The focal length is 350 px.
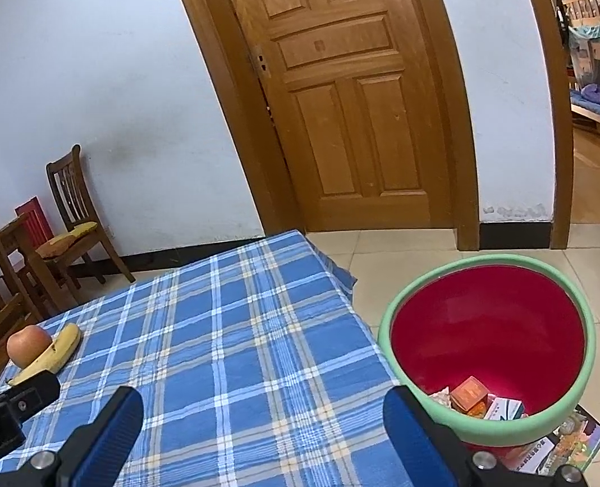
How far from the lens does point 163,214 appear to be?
179.0 cm

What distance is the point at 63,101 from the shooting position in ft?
5.09

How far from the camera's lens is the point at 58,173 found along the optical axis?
174.7 cm

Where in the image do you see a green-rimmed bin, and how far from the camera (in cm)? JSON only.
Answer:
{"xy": [488, 345], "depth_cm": 43.8}

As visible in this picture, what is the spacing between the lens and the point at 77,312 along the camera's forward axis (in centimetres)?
51.5

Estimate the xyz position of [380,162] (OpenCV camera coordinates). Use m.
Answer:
(0.380, -0.385, 1.560)

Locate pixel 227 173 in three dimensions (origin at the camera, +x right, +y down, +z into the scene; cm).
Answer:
(-33.1, -33.4, 156.2)

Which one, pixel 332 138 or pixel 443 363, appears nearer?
pixel 443 363

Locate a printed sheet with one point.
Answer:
(564, 442)

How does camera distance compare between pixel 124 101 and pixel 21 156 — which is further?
pixel 21 156

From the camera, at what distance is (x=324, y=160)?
1657 mm

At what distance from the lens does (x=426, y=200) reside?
1.56m

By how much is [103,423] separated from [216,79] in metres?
1.49

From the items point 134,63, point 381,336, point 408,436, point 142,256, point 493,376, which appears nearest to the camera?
point 408,436

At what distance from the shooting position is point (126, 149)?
1630mm

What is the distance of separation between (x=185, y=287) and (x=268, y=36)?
1.40 m

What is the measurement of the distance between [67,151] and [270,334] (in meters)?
2.07

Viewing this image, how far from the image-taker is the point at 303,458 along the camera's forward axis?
8.32 inches

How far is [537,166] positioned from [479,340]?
3.511ft
